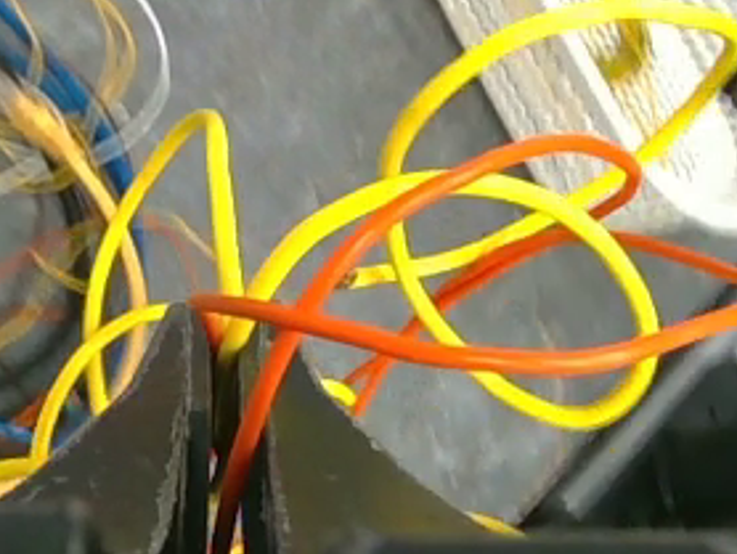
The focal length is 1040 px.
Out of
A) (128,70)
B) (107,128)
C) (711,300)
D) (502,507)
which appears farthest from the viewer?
(711,300)

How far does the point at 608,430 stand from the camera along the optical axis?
0.584 m

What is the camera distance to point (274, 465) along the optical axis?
88 mm

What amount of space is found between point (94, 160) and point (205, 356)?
332 millimetres

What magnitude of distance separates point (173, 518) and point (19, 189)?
37.2 cm

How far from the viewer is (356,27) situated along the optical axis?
576mm

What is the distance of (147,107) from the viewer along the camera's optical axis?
0.475 metres

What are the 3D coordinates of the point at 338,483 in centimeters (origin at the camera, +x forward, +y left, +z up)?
(8.4, 0.3, -1.6)

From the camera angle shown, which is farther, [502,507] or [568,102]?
[568,102]

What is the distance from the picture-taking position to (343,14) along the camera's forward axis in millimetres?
574

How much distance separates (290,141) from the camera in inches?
20.44

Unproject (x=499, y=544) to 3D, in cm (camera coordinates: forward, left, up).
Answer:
(3.4, -0.4, -0.8)

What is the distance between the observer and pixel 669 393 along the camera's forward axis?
61.1cm

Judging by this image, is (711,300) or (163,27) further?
(711,300)

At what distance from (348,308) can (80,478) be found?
0.421 m

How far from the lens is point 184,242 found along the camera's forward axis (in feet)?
1.517

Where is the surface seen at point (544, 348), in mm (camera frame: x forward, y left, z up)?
(573, -92, -37)

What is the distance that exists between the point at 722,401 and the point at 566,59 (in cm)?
22.2

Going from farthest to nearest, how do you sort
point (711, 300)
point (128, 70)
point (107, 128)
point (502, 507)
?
point (711, 300)
point (502, 507)
point (128, 70)
point (107, 128)

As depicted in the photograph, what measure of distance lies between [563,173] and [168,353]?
487mm

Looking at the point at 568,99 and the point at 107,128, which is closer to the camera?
the point at 107,128

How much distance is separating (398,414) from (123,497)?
425 millimetres

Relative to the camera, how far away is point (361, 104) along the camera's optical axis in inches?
21.95
